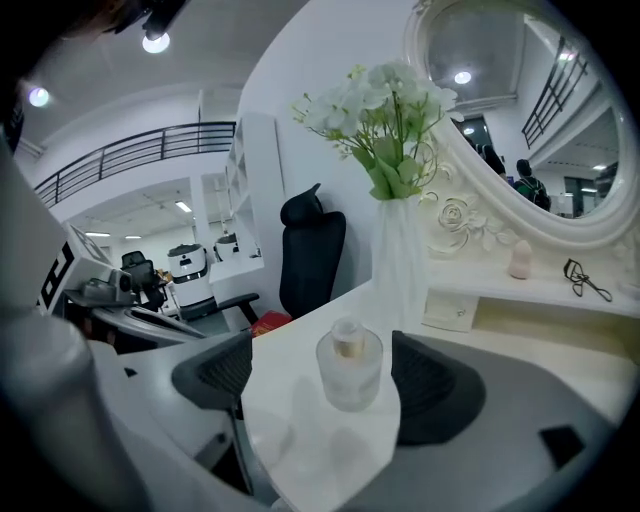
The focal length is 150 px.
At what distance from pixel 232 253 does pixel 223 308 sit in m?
1.57

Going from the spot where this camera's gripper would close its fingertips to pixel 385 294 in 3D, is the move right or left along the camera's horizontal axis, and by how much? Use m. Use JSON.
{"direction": "right", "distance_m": 0.087}

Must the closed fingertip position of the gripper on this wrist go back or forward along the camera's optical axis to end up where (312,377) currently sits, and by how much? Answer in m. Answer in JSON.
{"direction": "forward", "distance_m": 0.072}

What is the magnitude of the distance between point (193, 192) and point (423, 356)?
3362 mm

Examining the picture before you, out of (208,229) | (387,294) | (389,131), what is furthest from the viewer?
(208,229)

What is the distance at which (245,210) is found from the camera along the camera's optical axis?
1318 mm

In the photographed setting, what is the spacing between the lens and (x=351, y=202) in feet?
1.83

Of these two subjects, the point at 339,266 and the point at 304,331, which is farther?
the point at 339,266

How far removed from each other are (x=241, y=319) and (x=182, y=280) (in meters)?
1.60

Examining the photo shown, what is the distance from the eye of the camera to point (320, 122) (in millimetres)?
102

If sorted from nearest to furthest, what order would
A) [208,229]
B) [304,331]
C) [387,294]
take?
[387,294] < [304,331] < [208,229]

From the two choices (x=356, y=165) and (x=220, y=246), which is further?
(x=220, y=246)

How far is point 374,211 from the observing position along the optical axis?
484 millimetres

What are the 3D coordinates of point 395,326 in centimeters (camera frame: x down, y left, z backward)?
(8.6, -9.9, -17.7)

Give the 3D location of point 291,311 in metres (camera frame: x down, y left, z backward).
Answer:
(0.287, 0.158, -0.818)

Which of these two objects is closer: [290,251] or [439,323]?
[439,323]

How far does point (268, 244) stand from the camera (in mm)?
966

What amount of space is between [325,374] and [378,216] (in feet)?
0.59

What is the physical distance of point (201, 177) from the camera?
218.0 centimetres

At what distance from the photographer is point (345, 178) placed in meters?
0.55

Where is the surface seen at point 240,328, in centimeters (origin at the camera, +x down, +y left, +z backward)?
(44.0, 51.1, -86.6)

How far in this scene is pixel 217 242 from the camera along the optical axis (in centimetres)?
205.5

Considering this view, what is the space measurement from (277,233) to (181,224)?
3935 mm

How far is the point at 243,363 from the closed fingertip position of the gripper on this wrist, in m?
0.05

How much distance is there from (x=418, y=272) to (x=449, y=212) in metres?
0.20

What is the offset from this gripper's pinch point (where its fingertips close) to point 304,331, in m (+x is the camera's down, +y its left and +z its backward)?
(0.089, 0.023, -0.179)

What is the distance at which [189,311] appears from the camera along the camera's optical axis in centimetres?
169.1
